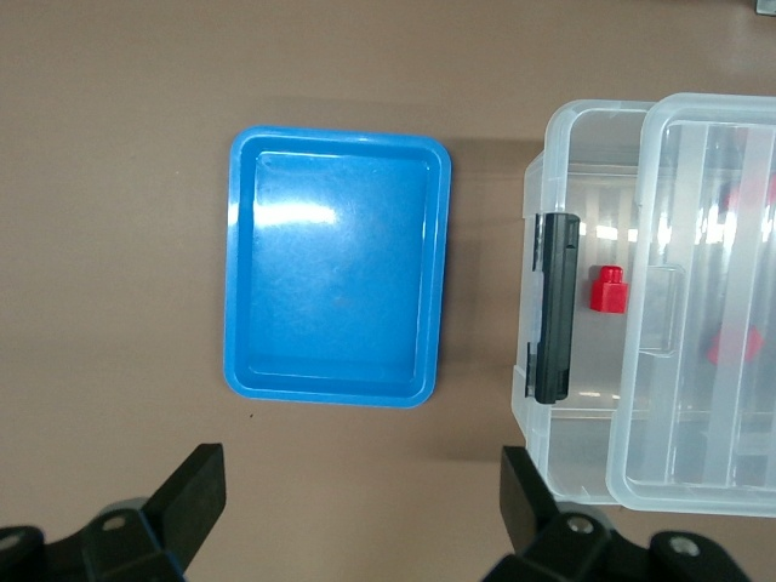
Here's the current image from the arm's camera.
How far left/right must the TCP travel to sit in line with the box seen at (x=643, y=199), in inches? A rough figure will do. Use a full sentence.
The lateral move that lines the hand up with the box seen at (x=643, y=199) is 10 in to the right.

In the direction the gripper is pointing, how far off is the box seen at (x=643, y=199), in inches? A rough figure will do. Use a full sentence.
The approach-axis offset between the TCP and the box seen at (x=643, y=199) is 11 in.

